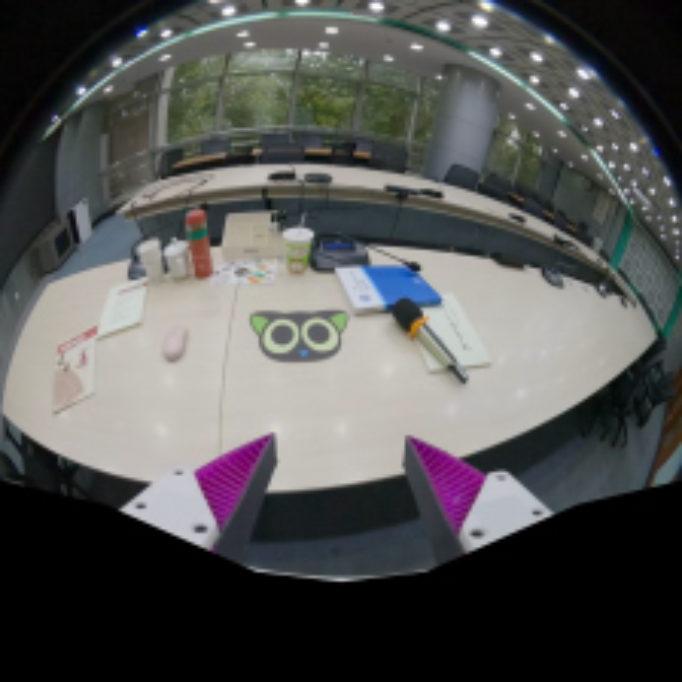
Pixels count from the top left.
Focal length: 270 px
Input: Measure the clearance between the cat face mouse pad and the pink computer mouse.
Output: 6.5in
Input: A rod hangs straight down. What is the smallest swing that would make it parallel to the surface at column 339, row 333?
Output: 90 degrees
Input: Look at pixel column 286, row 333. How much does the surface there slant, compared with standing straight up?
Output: 89 degrees
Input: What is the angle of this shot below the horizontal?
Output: 47 degrees
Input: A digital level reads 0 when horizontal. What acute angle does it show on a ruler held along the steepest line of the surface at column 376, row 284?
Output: 1 degree
